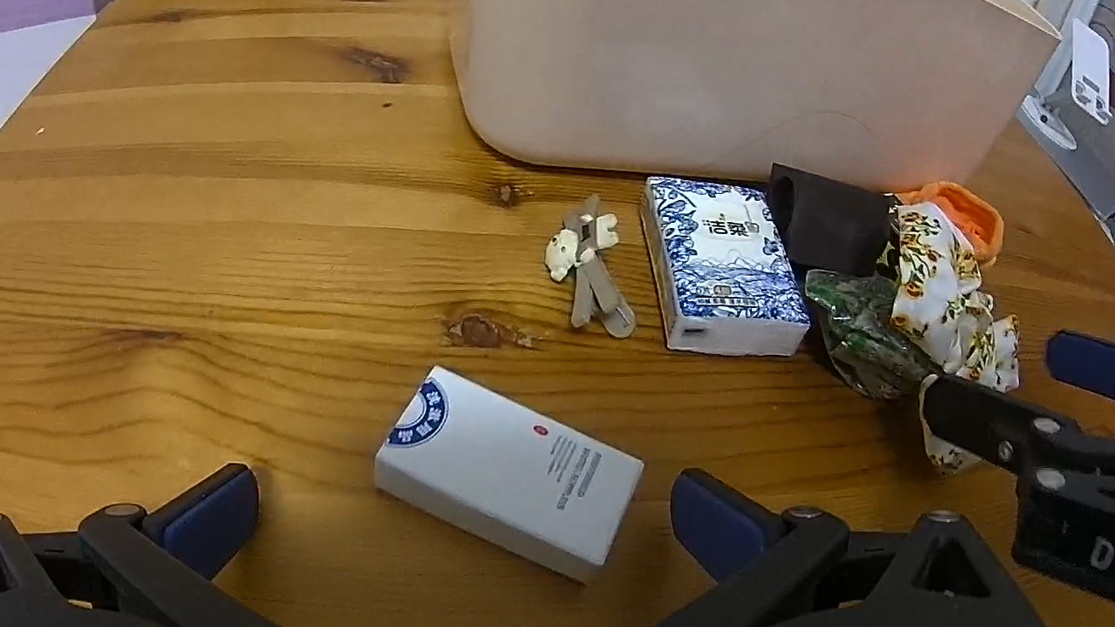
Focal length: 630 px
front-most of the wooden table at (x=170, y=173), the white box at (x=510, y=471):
white box
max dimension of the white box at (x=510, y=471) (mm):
59
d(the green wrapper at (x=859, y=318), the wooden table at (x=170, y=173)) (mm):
252
